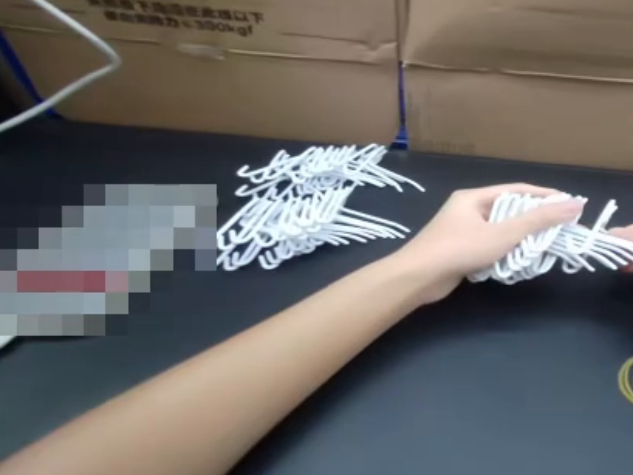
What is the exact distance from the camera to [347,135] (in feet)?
1.774

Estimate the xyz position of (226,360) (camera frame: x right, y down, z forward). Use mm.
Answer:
(-34, 71, 266)

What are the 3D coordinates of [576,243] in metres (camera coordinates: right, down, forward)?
(0.149, 0.009, 0.268)

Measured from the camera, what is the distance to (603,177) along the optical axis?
0.443 meters

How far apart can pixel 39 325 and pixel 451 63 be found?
38.7 centimetres

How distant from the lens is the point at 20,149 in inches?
22.35

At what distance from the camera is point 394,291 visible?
0.279 m

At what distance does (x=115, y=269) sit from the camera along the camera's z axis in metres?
0.437

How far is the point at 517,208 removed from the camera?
0.298 m

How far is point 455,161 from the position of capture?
51.6 centimetres

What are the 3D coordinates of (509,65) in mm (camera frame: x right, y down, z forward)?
(160, -205, 396)

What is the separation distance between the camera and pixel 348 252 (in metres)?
0.404

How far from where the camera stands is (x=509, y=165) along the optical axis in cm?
49.7
